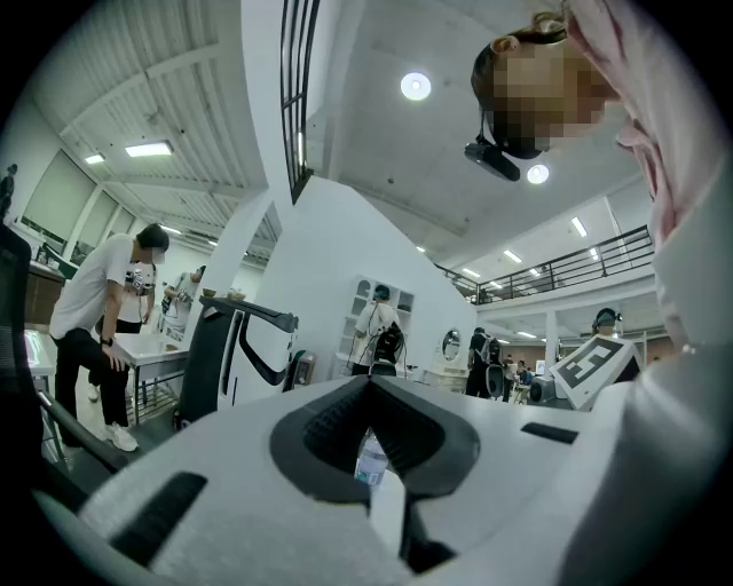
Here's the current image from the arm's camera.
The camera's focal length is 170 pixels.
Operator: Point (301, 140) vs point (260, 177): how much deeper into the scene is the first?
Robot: 2.0 ft
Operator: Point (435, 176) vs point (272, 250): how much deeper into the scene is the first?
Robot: 2.7 ft
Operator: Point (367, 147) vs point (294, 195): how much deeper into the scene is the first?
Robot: 4.6 ft
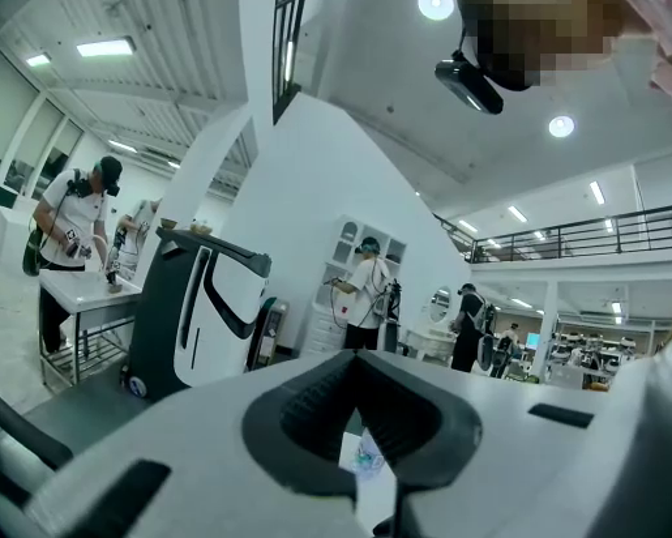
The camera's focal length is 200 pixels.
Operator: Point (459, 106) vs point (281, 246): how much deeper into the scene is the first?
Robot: 3.4 ft
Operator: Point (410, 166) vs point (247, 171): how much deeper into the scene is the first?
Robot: 8.8 ft
